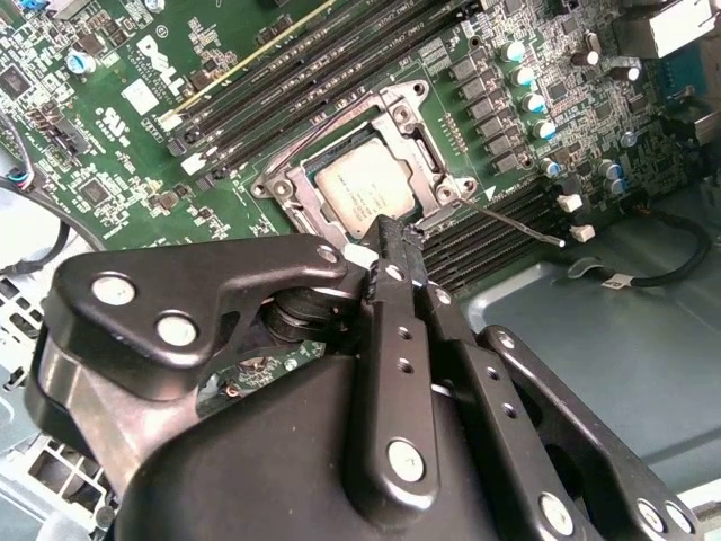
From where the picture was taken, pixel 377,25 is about 20.1 cm away.
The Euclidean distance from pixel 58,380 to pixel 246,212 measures 17.8 cm.
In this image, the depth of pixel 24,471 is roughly 21.8 cm.
